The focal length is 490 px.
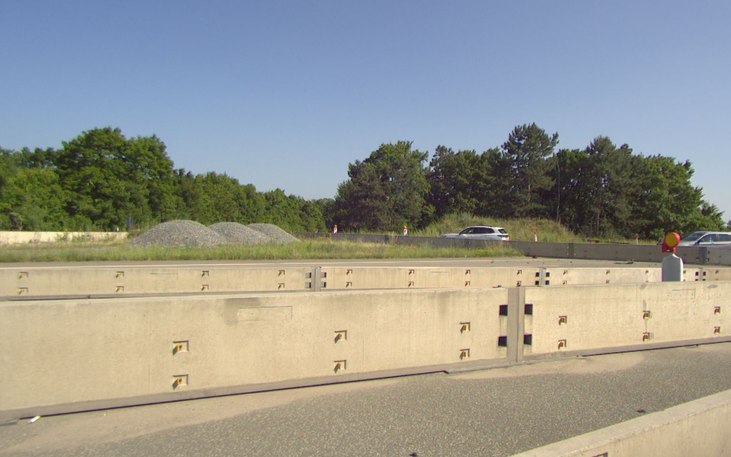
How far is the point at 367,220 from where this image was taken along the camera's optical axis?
53997 millimetres

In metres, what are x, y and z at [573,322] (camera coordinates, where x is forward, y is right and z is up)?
(6.26, 2.59, -1.13)

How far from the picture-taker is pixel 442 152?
215ft

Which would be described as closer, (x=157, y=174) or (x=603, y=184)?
(x=603, y=184)

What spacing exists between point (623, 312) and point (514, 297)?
1886 mm

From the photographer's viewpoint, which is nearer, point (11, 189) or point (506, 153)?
point (11, 189)

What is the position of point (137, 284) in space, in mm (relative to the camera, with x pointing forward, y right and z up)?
(8980, -4220, -1000)

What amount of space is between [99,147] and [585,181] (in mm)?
52160

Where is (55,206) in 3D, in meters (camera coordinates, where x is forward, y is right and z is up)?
(46.14, -29.55, 1.96)

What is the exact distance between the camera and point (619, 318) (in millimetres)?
6575

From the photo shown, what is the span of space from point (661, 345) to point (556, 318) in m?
1.94

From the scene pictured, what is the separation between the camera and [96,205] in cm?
4684

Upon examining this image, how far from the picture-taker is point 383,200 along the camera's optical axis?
5329 centimetres

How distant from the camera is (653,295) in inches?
272

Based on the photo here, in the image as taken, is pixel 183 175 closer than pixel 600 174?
No

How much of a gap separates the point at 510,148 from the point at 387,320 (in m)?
51.5

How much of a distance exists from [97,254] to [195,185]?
2154 inches

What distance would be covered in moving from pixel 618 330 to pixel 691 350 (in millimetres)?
1273

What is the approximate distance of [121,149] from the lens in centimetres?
5265

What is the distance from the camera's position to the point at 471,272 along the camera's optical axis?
467 inches

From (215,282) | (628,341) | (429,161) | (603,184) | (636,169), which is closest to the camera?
(628,341)

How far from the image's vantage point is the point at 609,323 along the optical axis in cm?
654

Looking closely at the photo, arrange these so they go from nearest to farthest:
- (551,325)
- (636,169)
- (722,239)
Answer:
(551,325) < (722,239) < (636,169)
